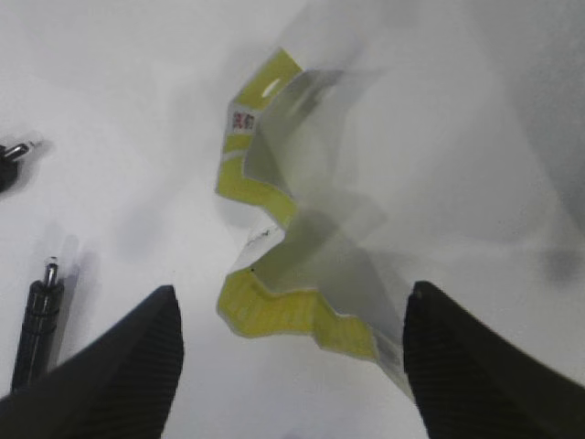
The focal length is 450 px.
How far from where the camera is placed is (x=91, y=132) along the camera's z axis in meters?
0.165

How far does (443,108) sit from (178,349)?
4.37 inches

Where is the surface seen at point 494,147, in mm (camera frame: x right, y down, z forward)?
(66, -18, 150)

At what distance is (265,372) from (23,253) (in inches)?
4.12

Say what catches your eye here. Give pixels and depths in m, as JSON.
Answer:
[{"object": "waste paper", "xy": [292, 248], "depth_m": 0.164}]

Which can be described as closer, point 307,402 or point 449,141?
point 449,141

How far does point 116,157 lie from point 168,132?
0.073ft

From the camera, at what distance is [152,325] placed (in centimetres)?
9.7

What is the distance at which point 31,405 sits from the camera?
0.067 meters

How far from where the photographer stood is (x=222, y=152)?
159mm

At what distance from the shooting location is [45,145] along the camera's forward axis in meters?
0.168

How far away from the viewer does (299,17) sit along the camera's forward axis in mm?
151

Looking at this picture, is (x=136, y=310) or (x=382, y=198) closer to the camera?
(x=136, y=310)

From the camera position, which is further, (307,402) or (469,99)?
(307,402)

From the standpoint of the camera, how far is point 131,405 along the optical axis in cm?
8.6

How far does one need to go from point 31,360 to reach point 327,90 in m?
0.147

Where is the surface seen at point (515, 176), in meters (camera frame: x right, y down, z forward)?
(0.074, -0.009, 0.151)

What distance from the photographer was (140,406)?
0.300ft
